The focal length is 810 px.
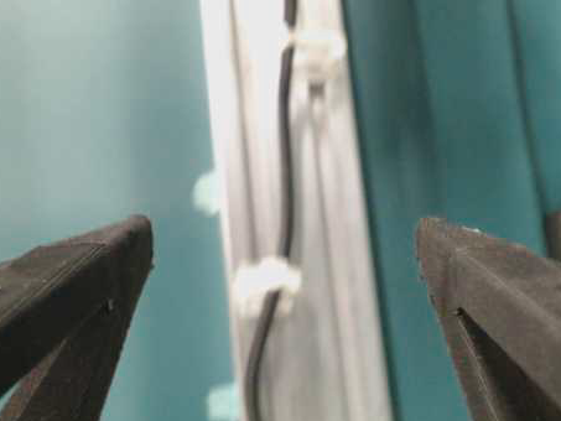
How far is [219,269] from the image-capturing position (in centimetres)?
35.3

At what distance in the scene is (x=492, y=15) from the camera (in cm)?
39.5

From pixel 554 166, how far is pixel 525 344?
302 mm

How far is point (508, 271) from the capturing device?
0.110m

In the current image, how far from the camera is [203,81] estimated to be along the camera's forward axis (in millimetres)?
371

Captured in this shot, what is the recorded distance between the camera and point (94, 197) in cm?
35.7

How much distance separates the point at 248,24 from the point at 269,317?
128 millimetres

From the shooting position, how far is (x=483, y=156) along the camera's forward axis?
37.6 centimetres

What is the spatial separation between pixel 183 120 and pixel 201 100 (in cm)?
1.2

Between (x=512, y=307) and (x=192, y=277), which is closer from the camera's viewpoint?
(x=512, y=307)

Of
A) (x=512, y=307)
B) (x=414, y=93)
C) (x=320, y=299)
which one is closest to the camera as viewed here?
(x=512, y=307)

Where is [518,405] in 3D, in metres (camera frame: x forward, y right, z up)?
(0.118, 0.035, -0.029)

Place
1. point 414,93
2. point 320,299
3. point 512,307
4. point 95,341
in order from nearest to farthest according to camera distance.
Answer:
point 512,307
point 95,341
point 320,299
point 414,93

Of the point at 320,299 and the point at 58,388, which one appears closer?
the point at 58,388

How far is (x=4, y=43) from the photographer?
0.369m

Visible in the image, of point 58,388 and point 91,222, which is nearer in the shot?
point 58,388

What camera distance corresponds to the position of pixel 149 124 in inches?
14.39

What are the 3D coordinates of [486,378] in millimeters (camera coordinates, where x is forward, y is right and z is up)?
(125, 32, -26)

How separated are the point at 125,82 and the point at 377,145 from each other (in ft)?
0.390

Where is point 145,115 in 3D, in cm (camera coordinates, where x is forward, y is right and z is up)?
(36.6, -6.1, 4.3)

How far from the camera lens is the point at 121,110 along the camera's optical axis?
0.366m

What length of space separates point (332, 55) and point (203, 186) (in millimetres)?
81

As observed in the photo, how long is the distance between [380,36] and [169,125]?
0.111 metres
